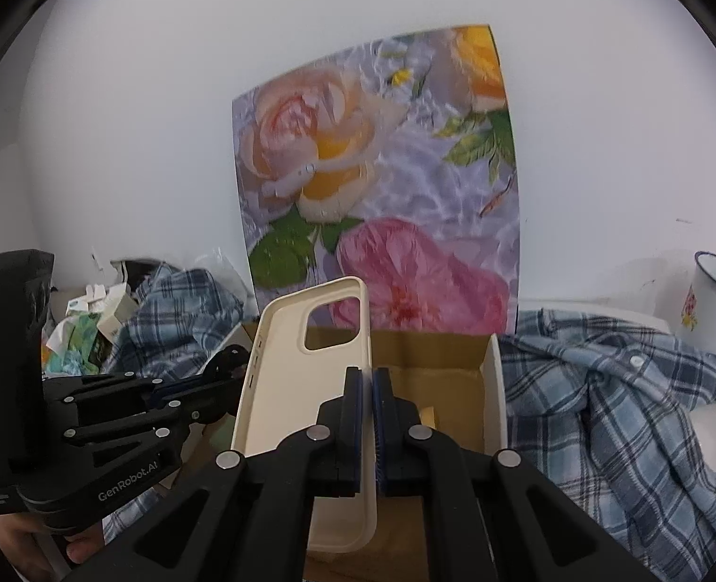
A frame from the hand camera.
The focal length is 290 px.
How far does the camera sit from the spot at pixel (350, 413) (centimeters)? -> 9.2
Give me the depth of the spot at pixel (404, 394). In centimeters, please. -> 21.7
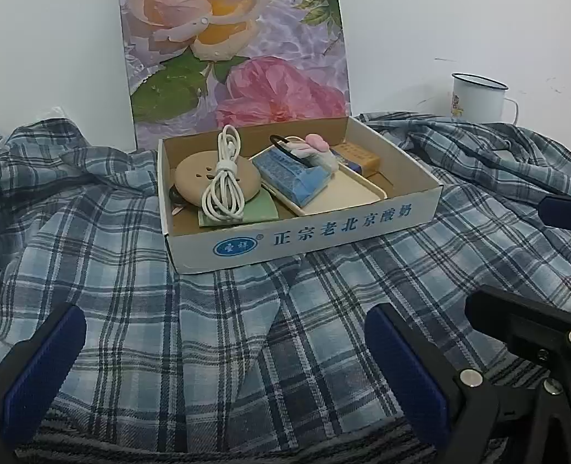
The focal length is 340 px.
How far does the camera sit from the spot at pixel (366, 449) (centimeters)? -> 13.2
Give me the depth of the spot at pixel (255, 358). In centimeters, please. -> 17.7
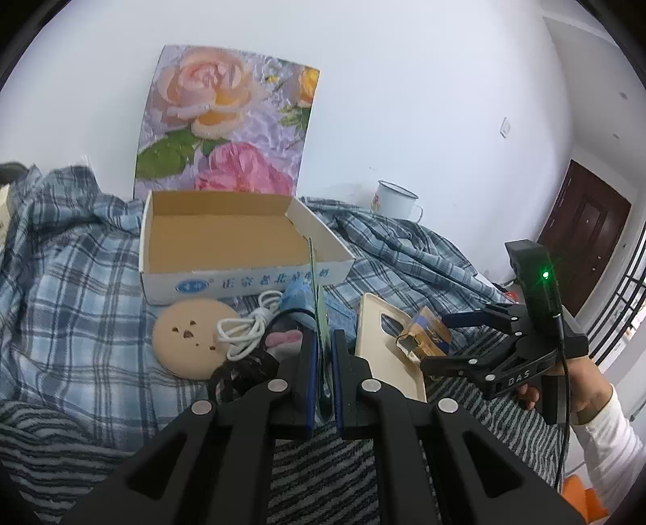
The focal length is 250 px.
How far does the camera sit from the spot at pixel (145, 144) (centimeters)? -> 28.0
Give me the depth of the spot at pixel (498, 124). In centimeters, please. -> 73.1
